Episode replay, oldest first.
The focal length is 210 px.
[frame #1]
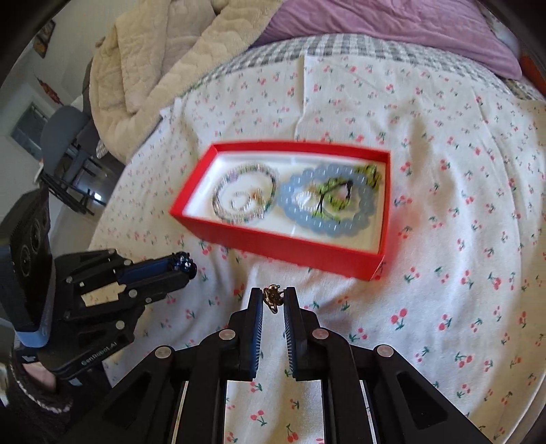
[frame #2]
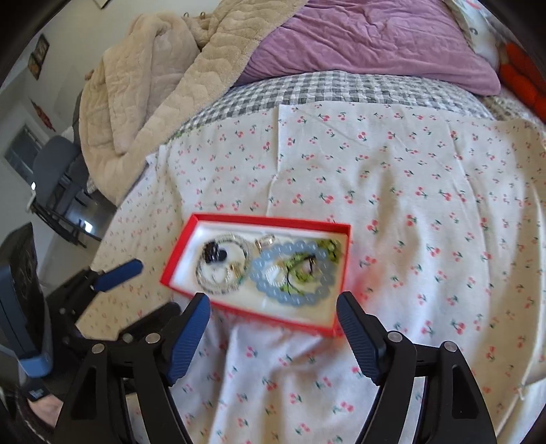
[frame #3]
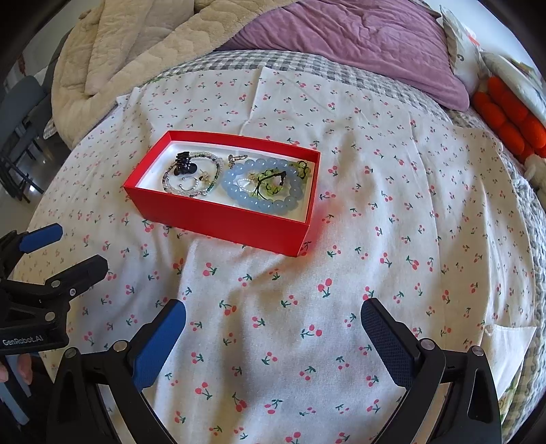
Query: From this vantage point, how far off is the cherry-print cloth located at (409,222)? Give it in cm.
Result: 21.3 cm
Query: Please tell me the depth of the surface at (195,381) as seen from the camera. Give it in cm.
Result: 14.4 cm
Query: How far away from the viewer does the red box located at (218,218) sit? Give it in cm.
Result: 17.1 cm
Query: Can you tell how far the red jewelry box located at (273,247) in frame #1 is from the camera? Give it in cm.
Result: 15.8 cm
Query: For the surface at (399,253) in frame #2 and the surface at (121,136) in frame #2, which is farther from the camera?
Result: the surface at (121,136) in frame #2
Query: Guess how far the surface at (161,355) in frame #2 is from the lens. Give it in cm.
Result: 6.5 cm
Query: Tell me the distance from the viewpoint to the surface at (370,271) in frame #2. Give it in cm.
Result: 19.6 cm
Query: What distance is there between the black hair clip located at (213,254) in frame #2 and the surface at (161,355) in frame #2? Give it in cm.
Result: 14.7 cm
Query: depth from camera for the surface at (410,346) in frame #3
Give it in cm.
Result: 6.2 cm
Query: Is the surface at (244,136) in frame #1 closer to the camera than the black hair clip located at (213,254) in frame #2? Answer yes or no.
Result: no
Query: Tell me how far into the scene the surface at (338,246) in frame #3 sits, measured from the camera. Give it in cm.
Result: 19.7 cm
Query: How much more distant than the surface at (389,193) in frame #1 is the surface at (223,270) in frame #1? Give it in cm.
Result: 8.0 cm
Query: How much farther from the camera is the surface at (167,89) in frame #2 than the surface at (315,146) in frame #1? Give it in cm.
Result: 38.1 cm
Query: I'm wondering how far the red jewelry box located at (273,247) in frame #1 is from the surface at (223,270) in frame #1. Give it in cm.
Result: 7.2 cm
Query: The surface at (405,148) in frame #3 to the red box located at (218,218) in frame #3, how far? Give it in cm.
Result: 29.6 cm
